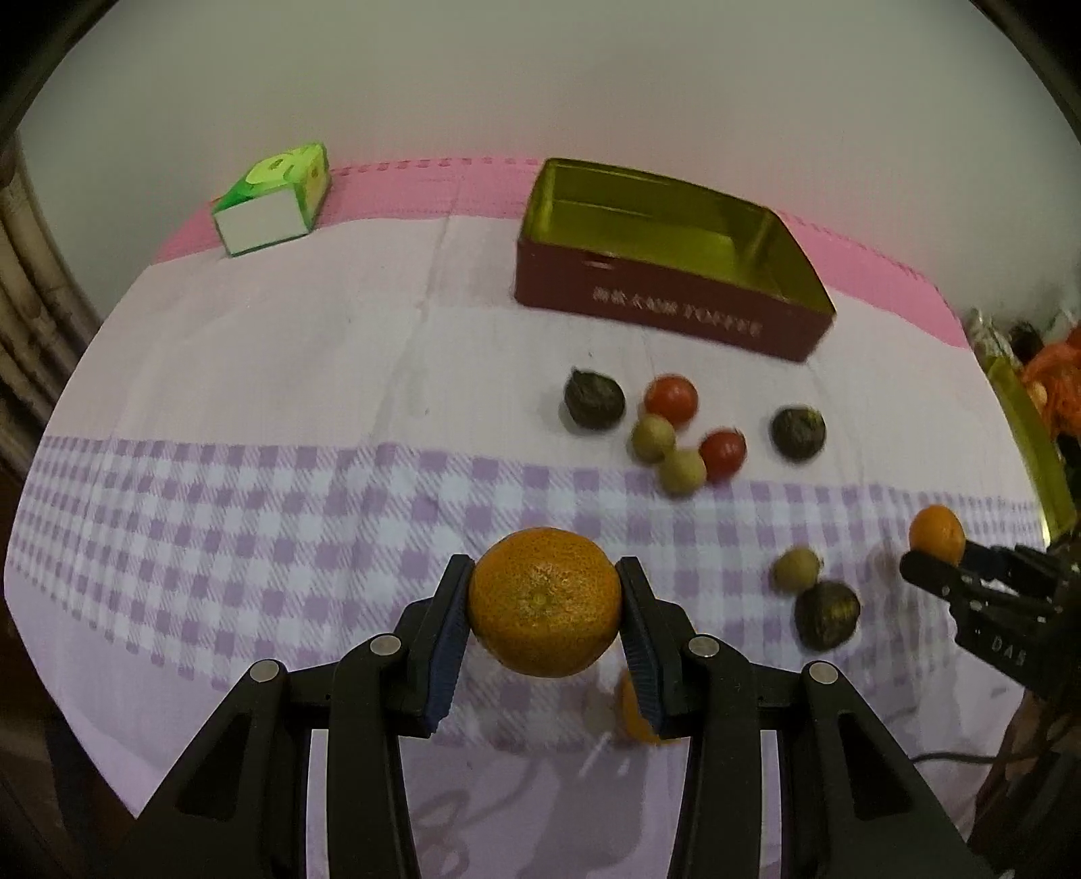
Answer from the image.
If the orange at x=546, y=596 were pushed straight away from the red fruit at x=722, y=449, which way would it move from the camera's view, right or left?
left
If the arm must approach the orange at x=546, y=596 from the side without crossing over the red fruit at x=722, y=449 in the image, should it come from the left or right?
left
Sorting objects by depth in ascending order, with depth measured from the camera, which comes last, the red fruit at x=722, y=449 or the orange at x=546, y=596?
the red fruit
